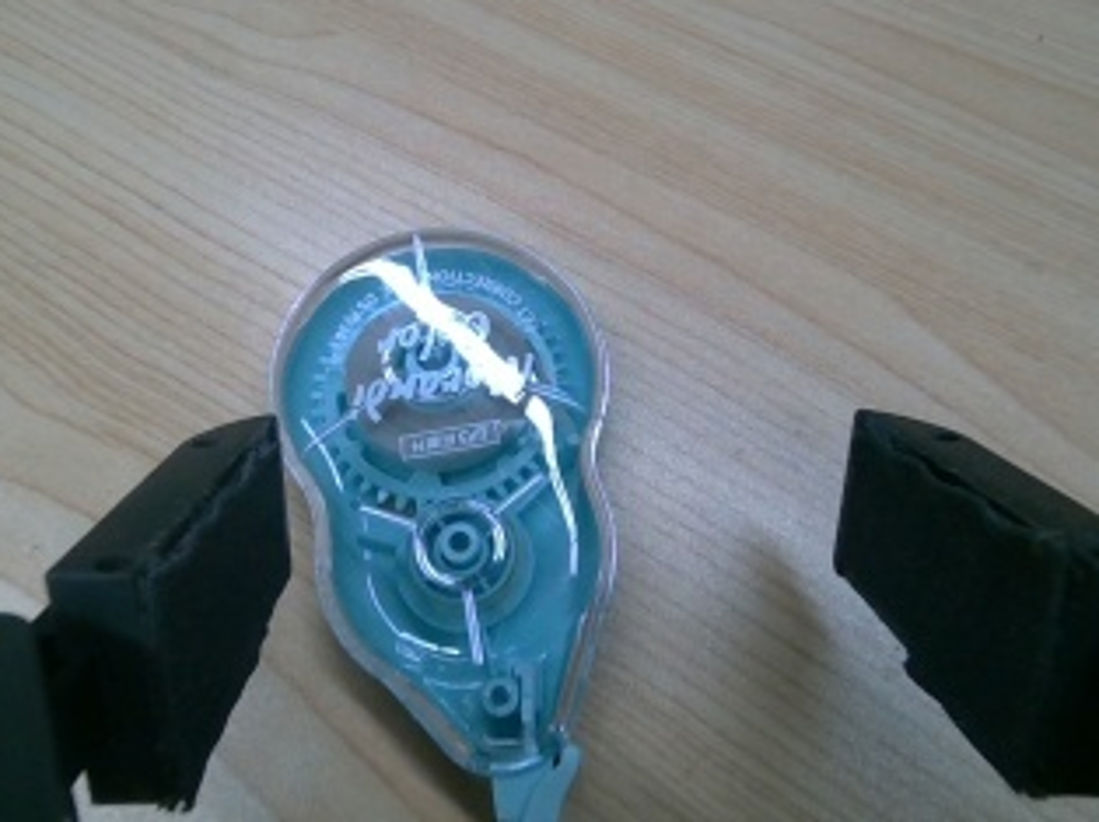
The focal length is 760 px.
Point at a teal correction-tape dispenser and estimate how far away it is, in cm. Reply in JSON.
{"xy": [442, 376], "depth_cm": 11.1}
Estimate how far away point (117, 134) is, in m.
0.156
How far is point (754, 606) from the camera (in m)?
0.111
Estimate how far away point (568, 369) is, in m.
0.113
